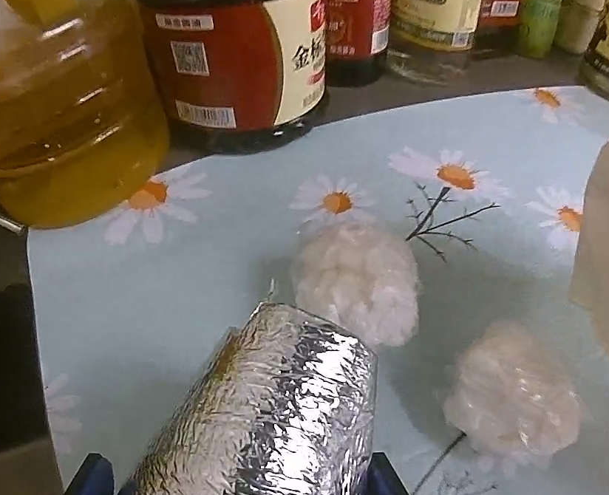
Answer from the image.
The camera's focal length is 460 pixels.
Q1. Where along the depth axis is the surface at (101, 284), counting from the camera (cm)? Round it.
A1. The depth is 21 centimetres.

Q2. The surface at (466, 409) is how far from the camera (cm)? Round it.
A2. The camera is 15 centimetres from the surface at (466, 409).

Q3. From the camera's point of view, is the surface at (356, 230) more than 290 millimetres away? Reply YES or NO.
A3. NO

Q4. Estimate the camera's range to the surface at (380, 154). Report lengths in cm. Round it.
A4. Approximately 26 centimetres.

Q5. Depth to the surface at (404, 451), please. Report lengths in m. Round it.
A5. 0.16 metres or so.

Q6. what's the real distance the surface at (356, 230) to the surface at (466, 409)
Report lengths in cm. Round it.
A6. About 8 centimetres, straight-line.

